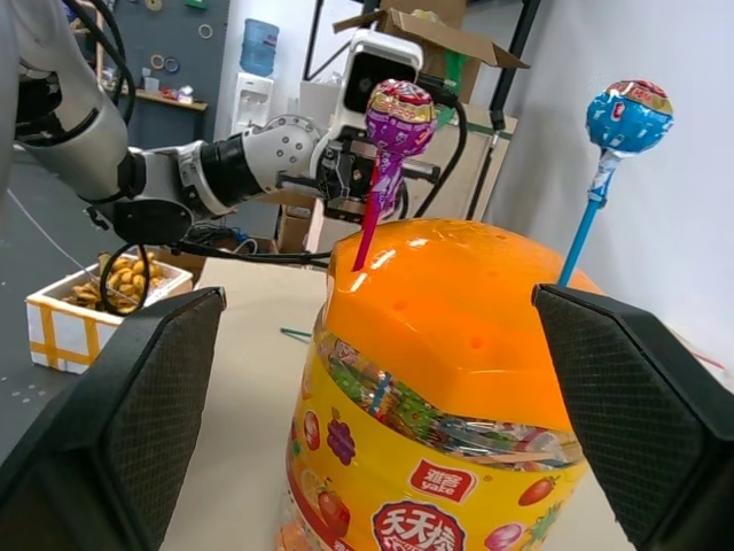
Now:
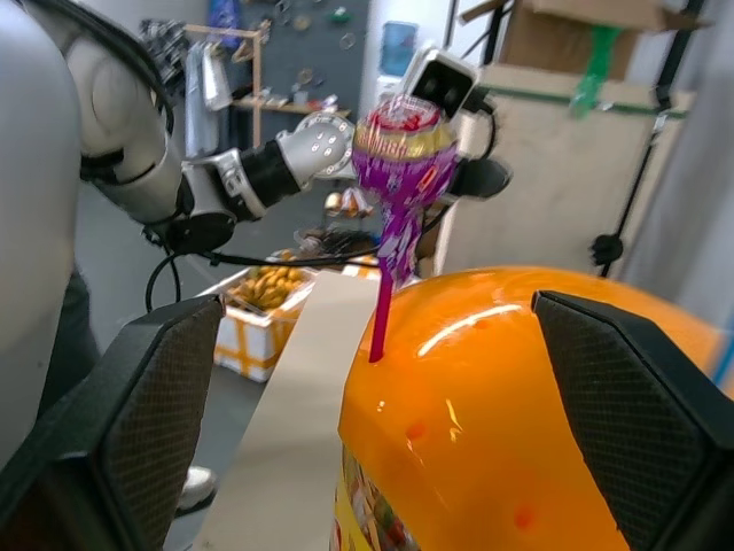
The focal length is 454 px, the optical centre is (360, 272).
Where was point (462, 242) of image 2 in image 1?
[334, 236]
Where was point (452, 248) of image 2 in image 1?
[324, 241]
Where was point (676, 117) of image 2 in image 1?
[504, 138]
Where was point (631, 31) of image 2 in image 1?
[476, 60]
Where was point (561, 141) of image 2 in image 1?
hidden
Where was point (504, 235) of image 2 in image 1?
hidden
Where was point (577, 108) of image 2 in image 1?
hidden
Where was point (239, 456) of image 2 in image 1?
hidden
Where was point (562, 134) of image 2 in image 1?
hidden
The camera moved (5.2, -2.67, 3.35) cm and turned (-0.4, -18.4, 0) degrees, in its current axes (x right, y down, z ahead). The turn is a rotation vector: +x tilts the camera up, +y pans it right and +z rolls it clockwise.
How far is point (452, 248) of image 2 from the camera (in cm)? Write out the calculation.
Match in image 1: (324, 241)
Lens distortion: small
Corrected for the turn = (324, 241) rotated by (0.4, 18.4, 0) degrees = (472, 237)
Disparity in x = 472 - 452 = 20 px
Pixels from centre = 472 - 360 = 112 px
Depth = (focal length * move right - pixels from centre * move ahead) / disparity = (454 * 5.2 - 112 * 3.35) / 20 = (2360.8 - 375.2) / 20 = 1985.6 / 20 = 99.3 cm
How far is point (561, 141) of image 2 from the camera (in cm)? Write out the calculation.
Match in image 1: hidden, so can't triangulate
Depth ~ 89.1 cm
